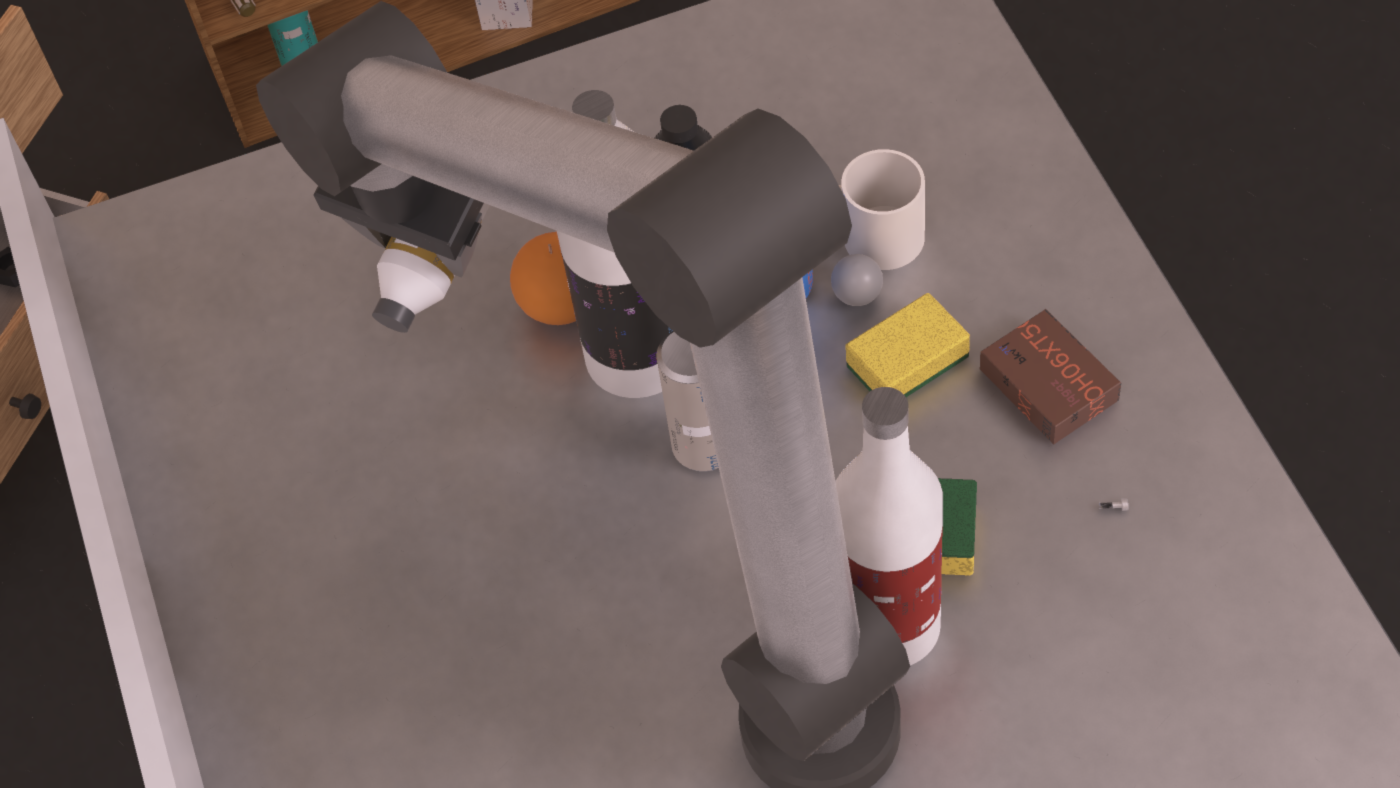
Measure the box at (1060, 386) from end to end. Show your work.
Real size: about 9.7 cm
Opposite edges: (1008, 333), (1091, 418)
Size in pixels = sqrt((1091 - 1008)^2 + (418 - 333)^2) = 119 px
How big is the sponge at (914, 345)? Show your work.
Real size: about 9.1 cm
Opposite edges: (860, 380), (955, 320)
Size in pixels = sqrt((955 - 860)^2 + (380 - 320)^2) = 112 px
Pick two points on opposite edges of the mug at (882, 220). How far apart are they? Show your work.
Real size: about 9.9 cm
Opposite edges: (882, 149), (882, 269)
Size in pixels = 269 - 149 = 120 px
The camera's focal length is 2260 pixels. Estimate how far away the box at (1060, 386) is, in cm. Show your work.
Distance from the camera = focal length * real size / size in pixels = 2260 * 9.7 / 119 = 184.2 cm
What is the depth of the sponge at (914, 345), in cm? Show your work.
Distance from the camera = focal length * real size / size in pixels = 2260 * 9.1 / 112 = 183.6 cm
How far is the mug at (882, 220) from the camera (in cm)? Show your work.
Distance from the camera = focal length * real size / size in pixels = 2260 * 9.9 / 120 = 186.4 cm
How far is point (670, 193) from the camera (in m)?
1.178
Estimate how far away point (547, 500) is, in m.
1.797
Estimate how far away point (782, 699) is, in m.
1.524
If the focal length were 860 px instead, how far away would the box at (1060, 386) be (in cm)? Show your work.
Distance from the camera = focal length * real size / size in pixels = 860 * 9.7 / 119 = 70.1 cm
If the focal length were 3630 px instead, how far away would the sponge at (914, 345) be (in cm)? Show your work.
Distance from the camera = focal length * real size / size in pixels = 3630 * 9.1 / 112 = 294.9 cm
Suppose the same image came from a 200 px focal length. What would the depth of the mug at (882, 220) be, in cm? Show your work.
Distance from the camera = focal length * real size / size in pixels = 200 * 9.9 / 120 = 16.5 cm
